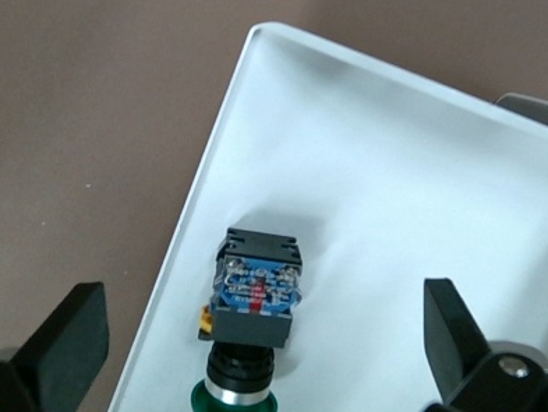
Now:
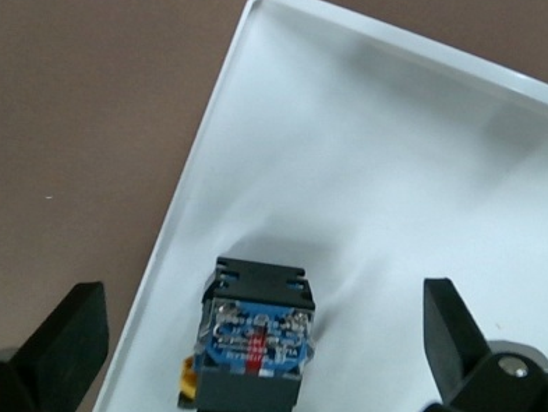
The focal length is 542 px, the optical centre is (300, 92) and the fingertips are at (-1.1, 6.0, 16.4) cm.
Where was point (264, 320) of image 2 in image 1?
[263, 272]
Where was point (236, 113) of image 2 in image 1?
[242, 119]
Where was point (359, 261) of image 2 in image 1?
[340, 231]
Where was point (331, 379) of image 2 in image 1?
[316, 317]
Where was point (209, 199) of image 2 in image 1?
[222, 182]
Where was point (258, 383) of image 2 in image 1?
[259, 320]
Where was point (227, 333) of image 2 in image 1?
[235, 282]
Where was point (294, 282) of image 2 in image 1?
[287, 246]
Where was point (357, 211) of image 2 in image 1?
[340, 193]
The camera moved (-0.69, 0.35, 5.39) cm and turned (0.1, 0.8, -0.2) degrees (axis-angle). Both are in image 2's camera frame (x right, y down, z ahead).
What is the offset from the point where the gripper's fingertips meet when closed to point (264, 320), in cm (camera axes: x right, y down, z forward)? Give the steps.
Same point in image 1: (263, 272)
Lens distortion: small
Corrected for the turn = (263, 272) rotated by (-0.1, -0.8, 0.2) degrees = (255, 273)
Parallax in y = 273 − 320 = -47 px
Pixels from centre = 273 − 92 = 181 px
Depth = (focal length × move down − pixels from centre × move ahead) ÷ parallax = (542 × 0.35 − 181 × 5.39) ÷ (-47) = (189.7 − 975.59) ÷ (-47) = -785.89 ÷ (-47) = 16.7 cm
Right of the camera = (x − centre x) × depth ÷ focal length = (264 − 300) × 16.7 ÷ 542 = -1.1 cm
Down from the camera = (y − centre y) × depth ÷ focal length = (320 − 92) × 16.7 ÷ 542 = 7.0 cm
Offset = (right, down, depth) − fingertips = (-1.1, 7.0, 16.7) − (-1.1, 6.0, 16.4) = (0.0, 1.0, 0.3) cm
Is that point where the fingertips would close? maybe
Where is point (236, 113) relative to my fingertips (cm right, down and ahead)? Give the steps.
Same point in image 1: (242, 119)
Lens distortion: small
Corrected for the turn = (242, 119) rotated by (-0.1, -0.8, 0.2) degrees = (234, 120)
Parallax in y = 120 − 113 = 7 px, too small to triangulate
Estimated depth ≈ 17.8 cm
Right of the camera = (x − centre x) × depth ÷ focal length = (236 − 300) × 17.8 ÷ 542 = -2.1 cm
Down from the camera = (y − centre y) × depth ÷ focal length = (113 − 92) × 17.8 ÷ 542 = 0.7 cm
Offset = (right, down, depth) − fingertips = (-2.1, 0.7, 17.8) − (-1.1, 6.0, 16.4) = (-1.0, -5.3, 1.4) cm
Is that point where the fingertips would close? no
